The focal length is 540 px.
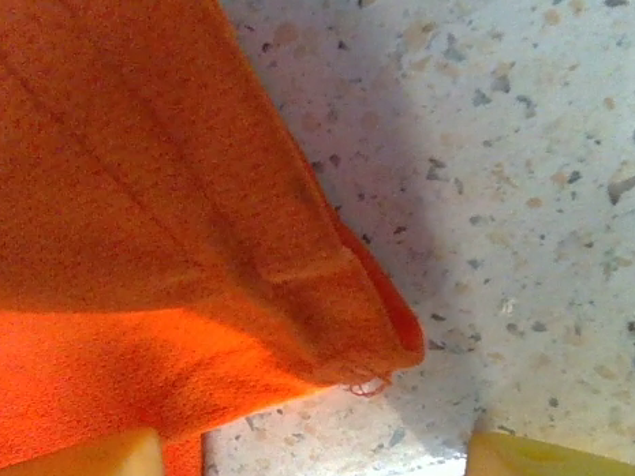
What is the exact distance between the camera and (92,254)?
94 millimetres

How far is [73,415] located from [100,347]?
1.8cm

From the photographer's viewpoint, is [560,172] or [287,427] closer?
[560,172]

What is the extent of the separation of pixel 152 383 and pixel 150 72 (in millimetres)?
56

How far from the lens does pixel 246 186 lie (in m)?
0.087

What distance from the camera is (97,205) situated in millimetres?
92

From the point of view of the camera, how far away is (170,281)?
0.092 meters

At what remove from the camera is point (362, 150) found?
8.8cm

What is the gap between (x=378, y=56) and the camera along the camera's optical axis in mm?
85

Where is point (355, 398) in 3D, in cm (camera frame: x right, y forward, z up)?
(0.7, 9.7, -2.9)

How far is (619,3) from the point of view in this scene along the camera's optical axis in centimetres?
7.3

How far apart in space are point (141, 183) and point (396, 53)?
46 mm

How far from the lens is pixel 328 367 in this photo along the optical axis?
9.3 cm

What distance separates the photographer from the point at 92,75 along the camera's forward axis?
0.290ft

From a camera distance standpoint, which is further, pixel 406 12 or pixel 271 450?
pixel 271 450

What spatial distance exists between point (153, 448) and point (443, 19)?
82 mm

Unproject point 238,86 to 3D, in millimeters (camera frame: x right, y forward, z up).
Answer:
(-13, 86, 24)

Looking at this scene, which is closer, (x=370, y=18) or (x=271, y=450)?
(x=370, y=18)

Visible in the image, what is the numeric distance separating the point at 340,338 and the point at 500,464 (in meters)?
0.031

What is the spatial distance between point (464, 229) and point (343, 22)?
3.8 centimetres

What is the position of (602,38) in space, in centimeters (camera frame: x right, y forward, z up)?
(3.9, 7.5, 2.7)
